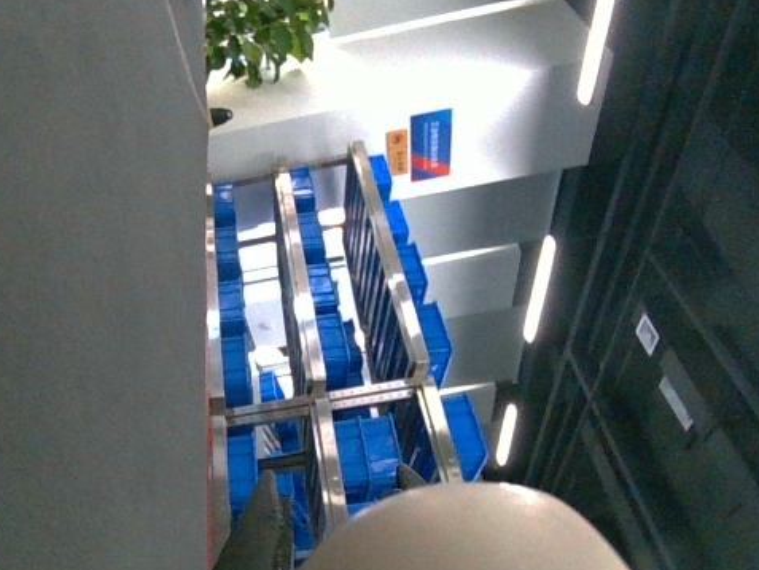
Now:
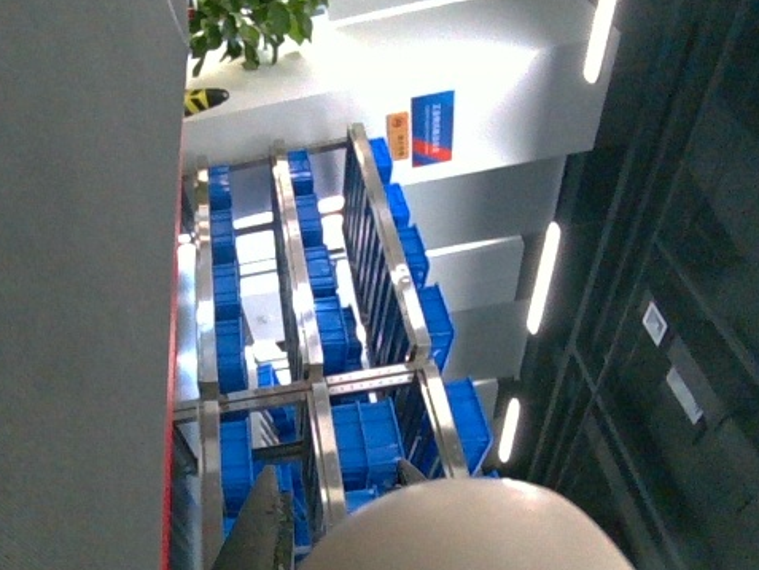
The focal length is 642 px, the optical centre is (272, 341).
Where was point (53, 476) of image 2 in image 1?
[144, 566]
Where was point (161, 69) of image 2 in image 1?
[190, 158]
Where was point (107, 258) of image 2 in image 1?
[164, 365]
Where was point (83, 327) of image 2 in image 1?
[154, 434]
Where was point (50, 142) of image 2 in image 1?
[126, 288]
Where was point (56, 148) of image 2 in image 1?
[130, 290]
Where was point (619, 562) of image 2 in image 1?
on the gripper
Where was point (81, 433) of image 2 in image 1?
[157, 524]
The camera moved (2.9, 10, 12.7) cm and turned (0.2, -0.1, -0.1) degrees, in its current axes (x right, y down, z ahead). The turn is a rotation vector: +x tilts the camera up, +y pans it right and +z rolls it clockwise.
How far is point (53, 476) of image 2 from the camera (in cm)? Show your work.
Same point in image 1: (144, 566)
Lens distortion: small
Without the rotation = (144, 566) rotated by (-0.2, 0.1, 0.1) degrees = (145, 568)
Shift in x = 145 − 53 = 92 px
Pixels from centre = 145 − 272 = -127 px
Depth = (focal length × move right − pixels from centre × move ahead) ÷ shift = (642 × 2.9 − (-127) × 12.7) ÷ 92 = (1861.8 − (-1612.9)) ÷ 92 = 3474.7 ÷ 92 = 37.8 cm
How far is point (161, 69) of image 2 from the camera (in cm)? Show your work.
Same point in image 1: (190, 158)
Lens distortion: small
Without the rotation = (190, 158) rotated by (-0.2, 0.1, 0.1) degrees = (192, 160)
Shift in y = 160 − 69 = 91 px
Pixels from centre = 160 − 341 = -181 px
Depth = (focal length × move down − pixels from centre × move ahead) ÷ shift = (642 × 10 − (-181) × 12.7) ÷ 91 = (6420 − (-2298.7)) ÷ 91 = 8718.7 ÷ 91 = 95.8 cm
